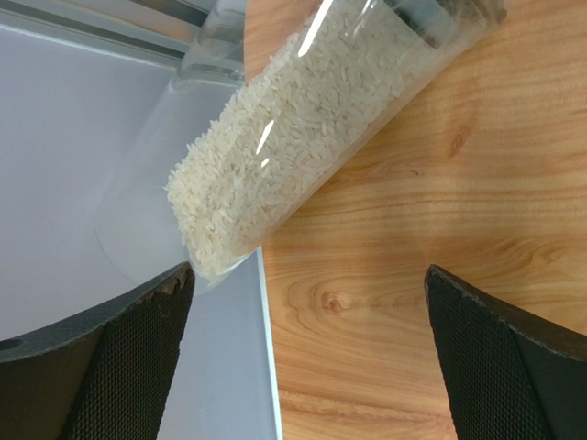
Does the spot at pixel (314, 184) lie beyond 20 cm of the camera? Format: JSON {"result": false}
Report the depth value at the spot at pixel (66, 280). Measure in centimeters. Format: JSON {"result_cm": 16.7}
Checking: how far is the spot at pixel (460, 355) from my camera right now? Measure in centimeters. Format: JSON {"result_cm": 11.1}
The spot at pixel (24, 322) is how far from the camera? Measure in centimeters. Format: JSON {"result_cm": 15.4}
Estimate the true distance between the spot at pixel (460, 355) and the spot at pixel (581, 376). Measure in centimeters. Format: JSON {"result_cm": 5.2}
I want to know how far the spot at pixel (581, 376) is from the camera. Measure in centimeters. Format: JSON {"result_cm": 6.1}
